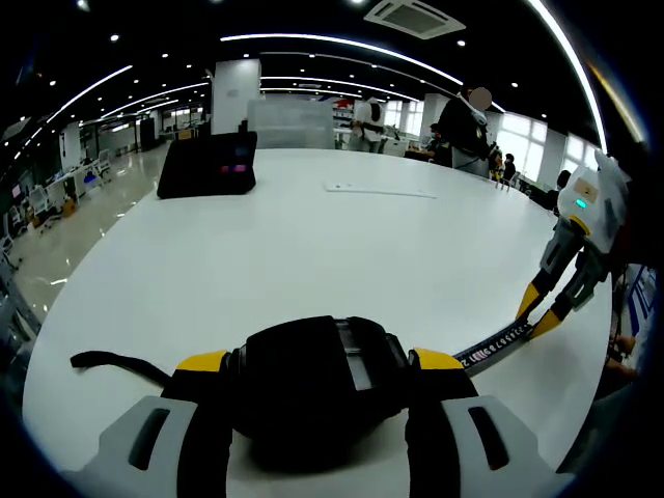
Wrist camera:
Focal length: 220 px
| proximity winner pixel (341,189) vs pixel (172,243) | Pixel (172,243) |
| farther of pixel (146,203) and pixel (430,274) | Pixel (146,203) |
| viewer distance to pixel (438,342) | 17 centimetres |
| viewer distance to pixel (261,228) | 31 centimetres |
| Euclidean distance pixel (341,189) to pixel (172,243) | 37 centimetres |
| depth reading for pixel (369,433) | 11 centimetres |
